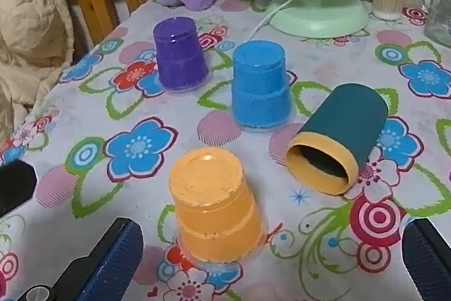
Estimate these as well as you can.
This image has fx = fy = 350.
To make the blue cup at [260, 89] as far from the camera as the matte orange cup at [216, 210], which way would the blue cup at [260, 89] need to move, toward the camera or away from the camera? Answer: toward the camera
Suppose one were moved onto the camera's line of sight to the other, both keeping their distances. Which of the blue cup at [260, 89] or the matte orange cup at [216, 210] would be blocked? Answer: the blue cup
Scanning upward from the bottom edge of the image, which of the matte orange cup at [216, 210] or the blue cup at [260, 89] do you hit last? Answer: the blue cup
